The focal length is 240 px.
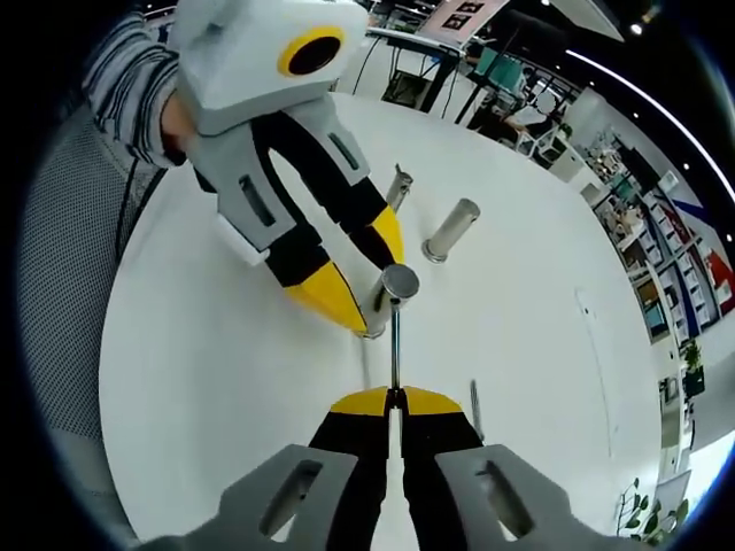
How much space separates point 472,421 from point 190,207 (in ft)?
1.006

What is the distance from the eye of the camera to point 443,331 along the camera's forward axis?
0.619 ft

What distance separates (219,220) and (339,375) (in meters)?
0.115

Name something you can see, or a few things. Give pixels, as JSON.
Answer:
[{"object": "thin cotter pin", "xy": [394, 344]}]

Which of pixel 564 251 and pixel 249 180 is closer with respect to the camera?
pixel 249 180

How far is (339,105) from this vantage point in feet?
1.132

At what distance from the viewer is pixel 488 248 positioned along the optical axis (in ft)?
0.855

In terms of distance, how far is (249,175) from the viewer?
8.8 cm

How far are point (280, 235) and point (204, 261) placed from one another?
0.105 metres

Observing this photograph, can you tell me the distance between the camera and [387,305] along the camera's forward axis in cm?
12.5

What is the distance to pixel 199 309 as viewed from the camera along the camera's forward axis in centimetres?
13.4

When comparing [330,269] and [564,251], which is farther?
[564,251]

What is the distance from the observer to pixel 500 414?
165 millimetres

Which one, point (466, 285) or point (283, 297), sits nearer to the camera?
point (283, 297)

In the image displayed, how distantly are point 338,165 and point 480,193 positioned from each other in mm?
273

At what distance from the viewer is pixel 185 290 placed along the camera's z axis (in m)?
0.136

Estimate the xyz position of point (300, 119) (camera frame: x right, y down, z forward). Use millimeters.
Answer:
(-43, -85, 102)

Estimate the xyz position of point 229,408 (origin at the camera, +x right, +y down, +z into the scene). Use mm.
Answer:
(-94, 79, 113)
